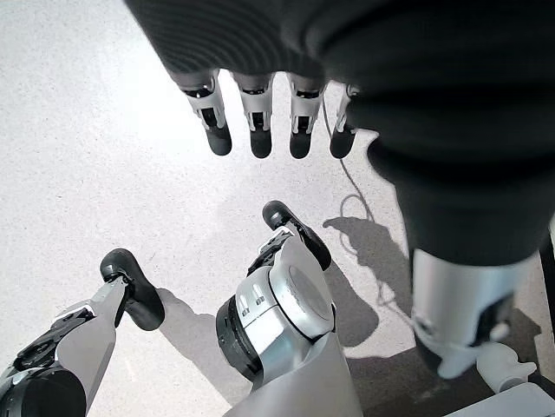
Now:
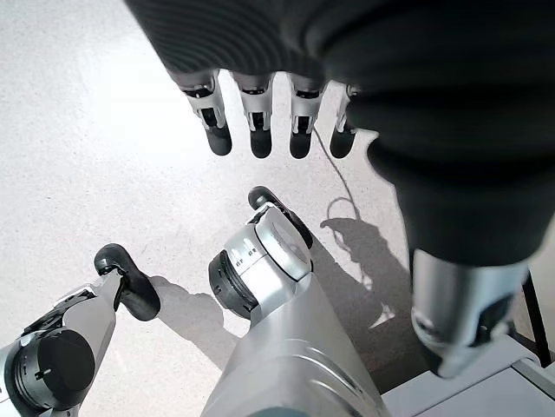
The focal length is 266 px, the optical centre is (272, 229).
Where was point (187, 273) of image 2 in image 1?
[195, 284]
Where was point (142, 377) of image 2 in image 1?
[141, 386]
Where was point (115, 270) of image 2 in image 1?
[120, 278]
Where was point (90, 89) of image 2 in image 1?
[108, 88]
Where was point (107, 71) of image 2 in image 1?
[127, 70]
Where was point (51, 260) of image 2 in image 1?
[58, 260]
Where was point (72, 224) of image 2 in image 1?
[81, 225]
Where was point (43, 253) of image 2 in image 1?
[50, 252]
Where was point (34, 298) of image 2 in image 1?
[38, 297]
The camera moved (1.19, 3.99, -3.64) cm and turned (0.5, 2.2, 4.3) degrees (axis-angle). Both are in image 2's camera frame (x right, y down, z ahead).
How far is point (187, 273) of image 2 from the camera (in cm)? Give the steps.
In image 1: (195, 284)
Lens distortion: small
Corrected for the turn = (195, 284) rotated by (-0.5, -2.2, -4.3) degrees = (188, 293)
Disparity in y = 293 - 273 = 20 px
Pixels from centre = 293 - 229 = 64 px
Depth = (focal length * move down - pixels from centre * move ahead) / disparity = (266 * 3.99 - 64 * (-3.64)) / 20 = (1061.34 - (-232.96)) / 20 = 1294.3 / 20 = 64.7 cm
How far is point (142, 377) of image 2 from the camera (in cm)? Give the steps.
In image 1: (141, 386)
Lens distortion: small
Corrected for the turn = (141, 386) rotated by (-0.5, -2.2, -4.3) degrees = (140, 402)
Disparity in y = 402 - 377 = 25 px
Pixels from centre = 402 - 229 = 173 px
Depth = (focal length * move down - pixels from centre * move ahead) / disparity = (266 * 3.99 - 173 * (-3.64)) / 25 = (1061.34 - (-629.72)) / 25 = 1691.06 / 25 = 67.6 cm
